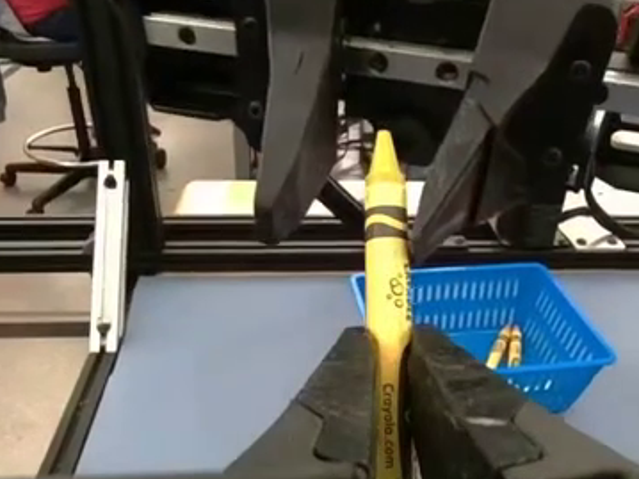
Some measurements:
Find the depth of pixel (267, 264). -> approximately 54.2 cm
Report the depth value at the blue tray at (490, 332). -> approximately 45.6 cm
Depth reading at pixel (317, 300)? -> approximately 50.5 cm
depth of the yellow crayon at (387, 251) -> approximately 11.0 cm
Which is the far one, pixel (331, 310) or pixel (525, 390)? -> pixel (331, 310)
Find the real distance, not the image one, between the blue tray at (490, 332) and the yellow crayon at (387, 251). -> approximately 37.4 cm
